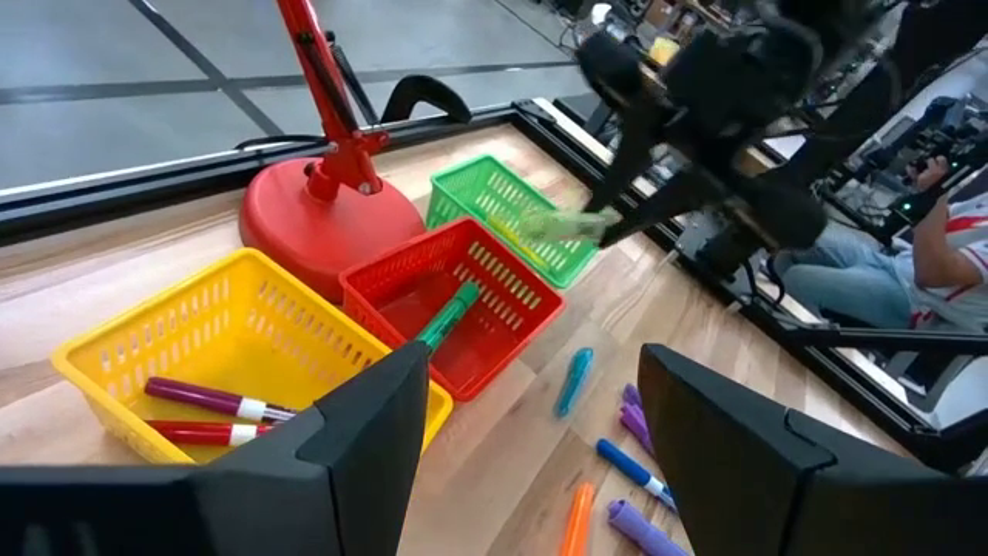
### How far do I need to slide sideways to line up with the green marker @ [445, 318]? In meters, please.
left by 0.051

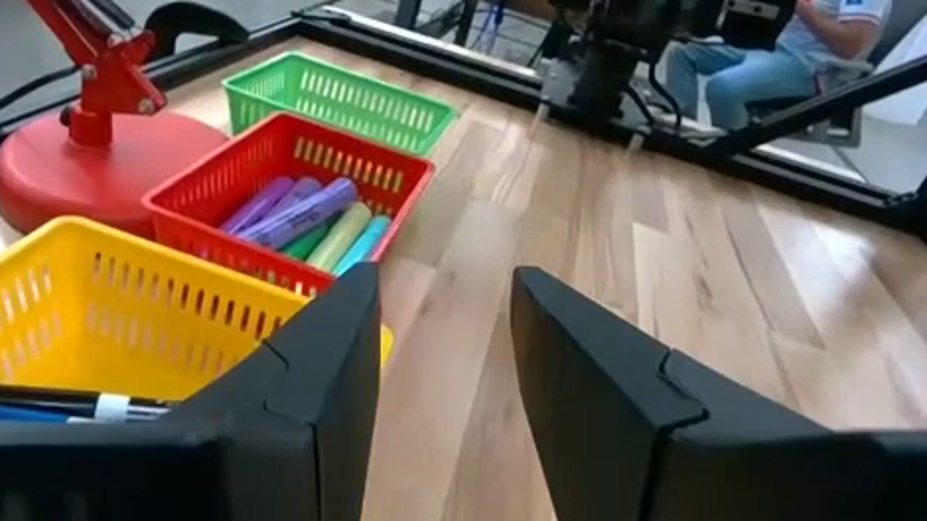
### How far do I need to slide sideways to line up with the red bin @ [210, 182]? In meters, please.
left by 0.116

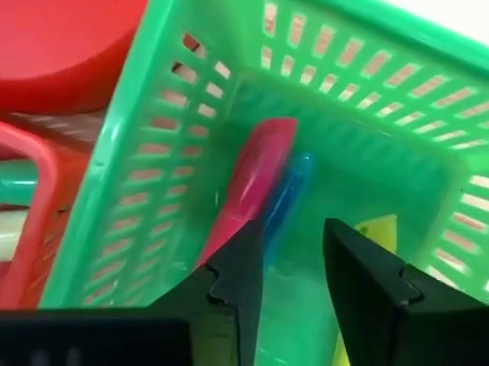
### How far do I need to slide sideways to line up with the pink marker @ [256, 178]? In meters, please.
left by 0.013

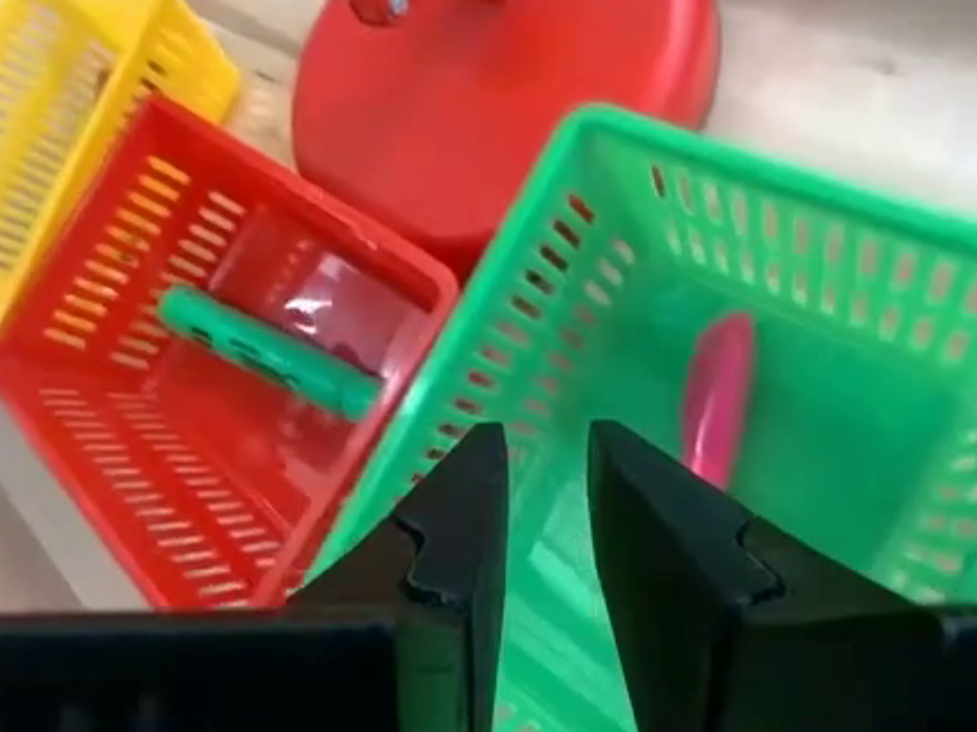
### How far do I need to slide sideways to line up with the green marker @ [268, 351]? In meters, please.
left by 0.082

